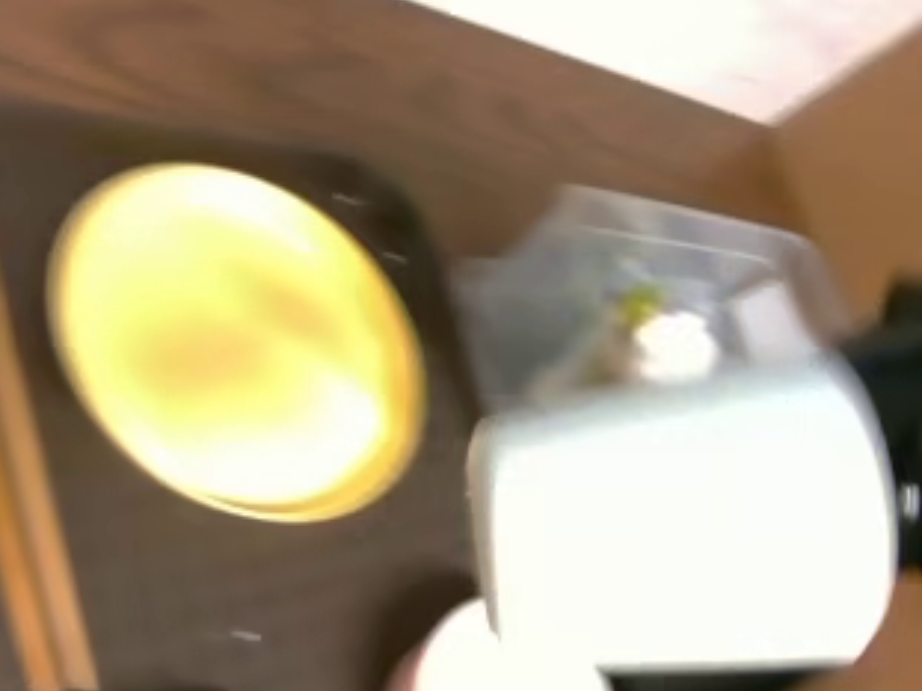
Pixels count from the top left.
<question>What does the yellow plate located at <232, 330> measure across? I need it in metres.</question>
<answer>0.193 metres.</answer>
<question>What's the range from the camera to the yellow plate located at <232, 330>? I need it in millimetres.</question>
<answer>470 millimetres.</answer>
